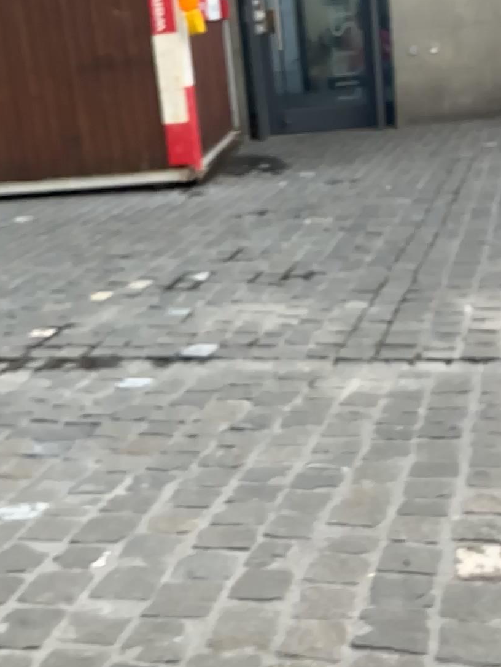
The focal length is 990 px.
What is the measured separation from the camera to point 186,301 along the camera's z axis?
359 cm

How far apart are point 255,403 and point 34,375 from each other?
2.46ft

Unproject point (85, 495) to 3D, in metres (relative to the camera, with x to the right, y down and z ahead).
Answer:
(-0.33, 0.32, 2.01)

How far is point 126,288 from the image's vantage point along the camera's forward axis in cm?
386

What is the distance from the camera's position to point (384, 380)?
102 inches

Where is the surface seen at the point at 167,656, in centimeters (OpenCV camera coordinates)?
(-12, 45, 142)

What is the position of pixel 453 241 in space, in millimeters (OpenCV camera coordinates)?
(835, -376, 4034)

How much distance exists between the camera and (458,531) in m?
1.70

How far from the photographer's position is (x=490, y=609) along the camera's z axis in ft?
4.73

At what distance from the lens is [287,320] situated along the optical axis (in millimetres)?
3253

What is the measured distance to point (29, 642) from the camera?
149cm

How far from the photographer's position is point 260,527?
70.7 inches

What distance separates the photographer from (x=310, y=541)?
172cm
